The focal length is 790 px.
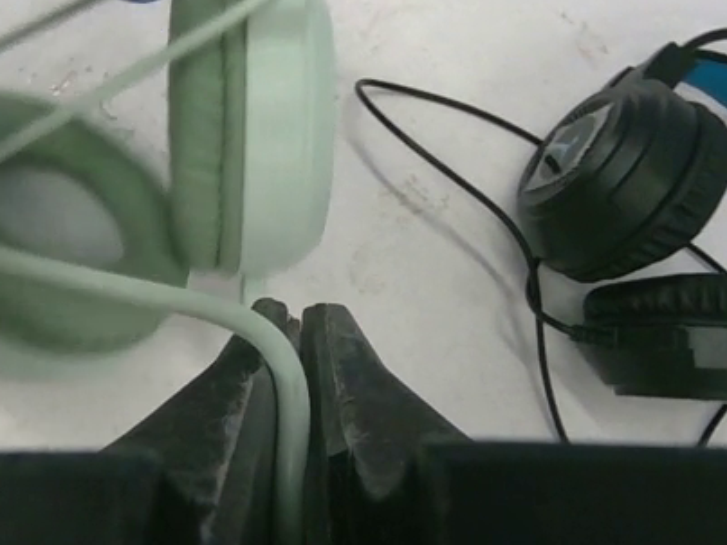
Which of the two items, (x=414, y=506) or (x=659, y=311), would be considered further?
(x=659, y=311)

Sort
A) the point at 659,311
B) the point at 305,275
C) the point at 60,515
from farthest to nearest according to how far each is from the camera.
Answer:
the point at 305,275 > the point at 659,311 > the point at 60,515

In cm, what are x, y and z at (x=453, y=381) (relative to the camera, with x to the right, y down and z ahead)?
(4.5, 5.5, 40.7)

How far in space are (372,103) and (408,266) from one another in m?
0.088

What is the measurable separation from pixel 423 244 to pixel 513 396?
0.296ft

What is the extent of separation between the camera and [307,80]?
217mm

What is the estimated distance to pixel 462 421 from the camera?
1.331 ft

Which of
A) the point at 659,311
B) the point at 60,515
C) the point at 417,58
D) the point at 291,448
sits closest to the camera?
the point at 60,515

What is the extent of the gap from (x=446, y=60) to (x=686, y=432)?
237 mm

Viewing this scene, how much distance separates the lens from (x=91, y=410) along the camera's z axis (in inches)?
14.30

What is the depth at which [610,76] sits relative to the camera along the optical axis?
0.450 metres

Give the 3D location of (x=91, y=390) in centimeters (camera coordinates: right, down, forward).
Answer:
(-12.8, 5.5, 36.4)

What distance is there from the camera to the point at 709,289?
34.2 centimetres

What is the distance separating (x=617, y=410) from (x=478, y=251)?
0.364ft

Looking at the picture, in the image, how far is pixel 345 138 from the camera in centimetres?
40.9

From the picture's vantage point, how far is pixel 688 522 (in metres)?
0.034

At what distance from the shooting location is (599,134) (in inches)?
13.92

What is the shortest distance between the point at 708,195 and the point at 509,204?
0.110 meters

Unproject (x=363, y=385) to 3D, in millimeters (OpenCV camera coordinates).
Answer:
(0, 14, 97)

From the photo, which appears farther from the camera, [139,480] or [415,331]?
[415,331]

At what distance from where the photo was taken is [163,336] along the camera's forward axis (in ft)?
1.232

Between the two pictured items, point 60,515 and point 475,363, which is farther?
point 475,363

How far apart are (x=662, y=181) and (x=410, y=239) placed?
128 mm
